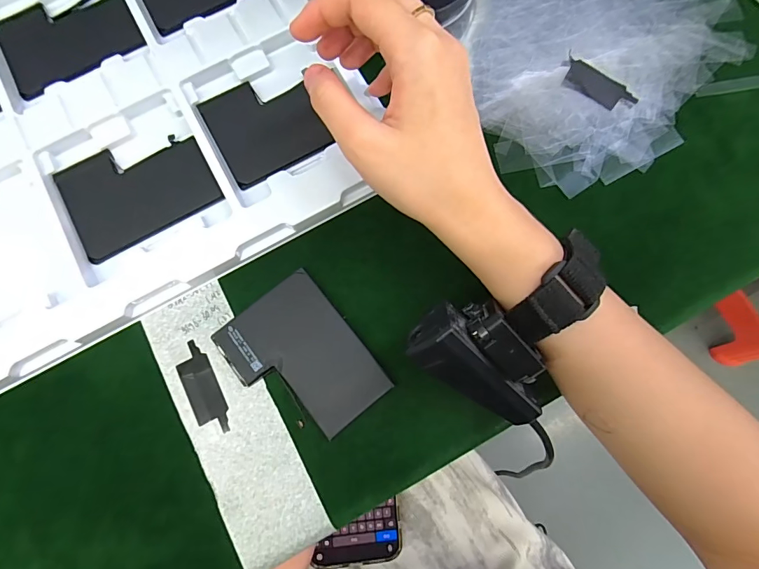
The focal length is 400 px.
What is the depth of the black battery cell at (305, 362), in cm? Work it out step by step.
Opposite edges: (256, 300), (351, 422)
True size: about 9.1 cm
Size in the image = sqrt((351 - 256)^2 + (422 - 300)^2) = 155 px
Depth = focal length * true size / size in the image = 400 * 9.1 / 155 = 23.5 cm
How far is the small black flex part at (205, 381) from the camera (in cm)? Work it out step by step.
Opposite edges: (188, 341), (226, 432)
True size: about 5.9 cm
Size in the image = sqrt((226 - 188)^2 + (432 - 341)^2) = 99 px
Depth = focal length * true size / size in the image = 400 * 5.9 / 99 = 23.8 cm
